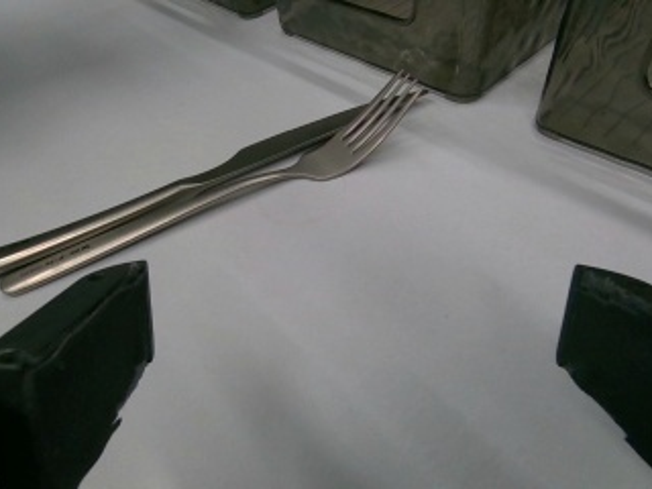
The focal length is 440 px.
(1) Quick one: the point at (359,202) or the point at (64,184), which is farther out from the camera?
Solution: The point at (64,184)
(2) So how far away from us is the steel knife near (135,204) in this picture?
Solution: About 19.1 centimetres
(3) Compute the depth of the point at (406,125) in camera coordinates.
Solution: About 21.1 centimetres
